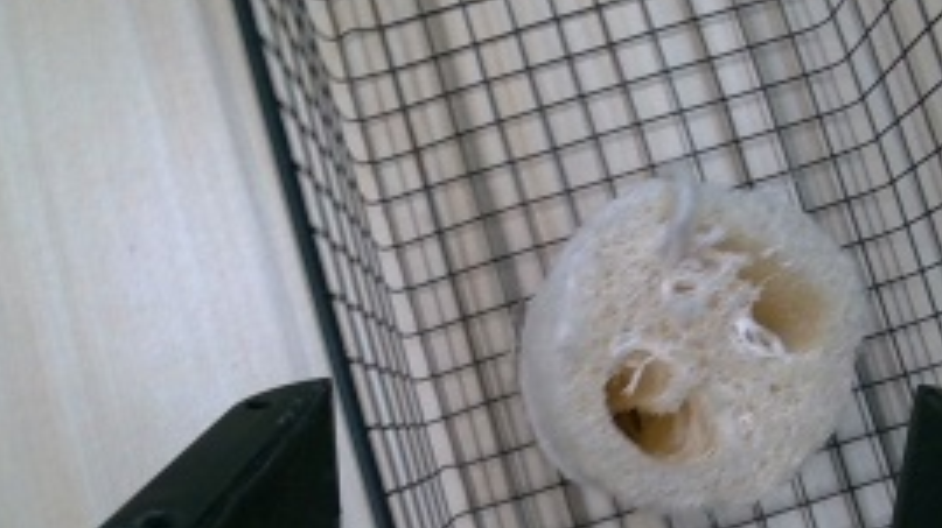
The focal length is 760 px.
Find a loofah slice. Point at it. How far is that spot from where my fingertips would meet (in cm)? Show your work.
Where the fingertips would meet: pixel (601, 411), depth ≈ 11.2 cm
Loofah slice: pixel (691, 368), depth ≈ 13.9 cm
Forward = object depth - fingertip depth = 13.9 - 11.2 = 2.7 cm
Right of the fingertips ≈ 1.8 cm
Down from the fingertips ≈ -0.6 cm
Total distance = √(forward² + right² + down²) = √(2.7² + 1.8² + (-0.6)²) = 3.3 cm
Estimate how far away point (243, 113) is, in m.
0.225
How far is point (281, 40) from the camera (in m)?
0.226
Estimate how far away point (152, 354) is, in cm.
22.0
